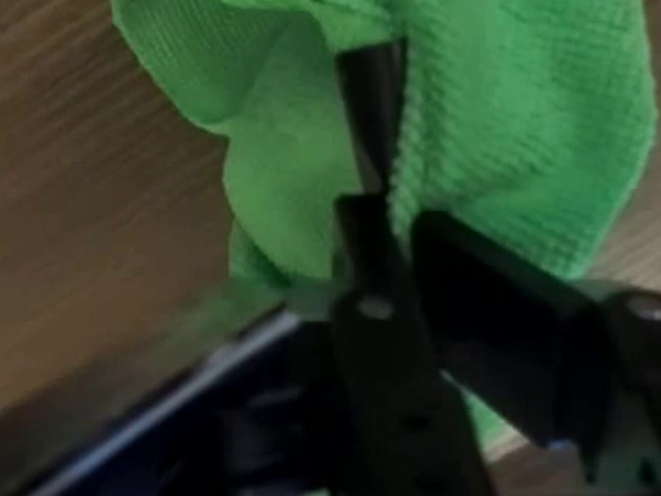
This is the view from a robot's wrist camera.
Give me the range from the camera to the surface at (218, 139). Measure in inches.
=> 10.9 in
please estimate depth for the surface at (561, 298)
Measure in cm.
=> 13.2 cm
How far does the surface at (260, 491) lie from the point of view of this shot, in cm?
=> 12.5 cm
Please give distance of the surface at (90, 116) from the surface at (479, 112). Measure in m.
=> 0.141 m
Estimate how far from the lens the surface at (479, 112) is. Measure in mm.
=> 163 mm
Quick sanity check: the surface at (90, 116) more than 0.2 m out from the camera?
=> yes
